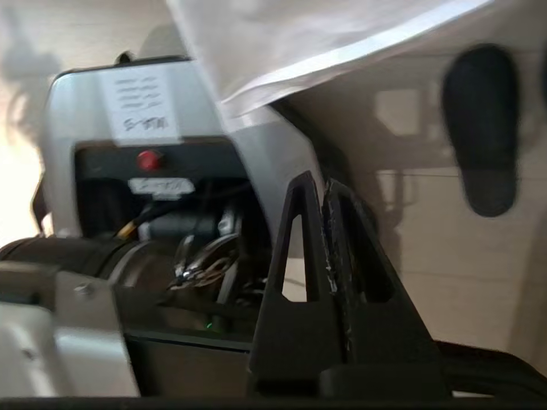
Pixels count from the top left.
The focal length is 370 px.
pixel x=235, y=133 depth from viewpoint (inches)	18.4
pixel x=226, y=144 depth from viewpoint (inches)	19.5
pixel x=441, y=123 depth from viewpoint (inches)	23.9
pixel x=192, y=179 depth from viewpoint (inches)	21.3
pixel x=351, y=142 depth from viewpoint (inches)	26.4
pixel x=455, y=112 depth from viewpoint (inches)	22.5
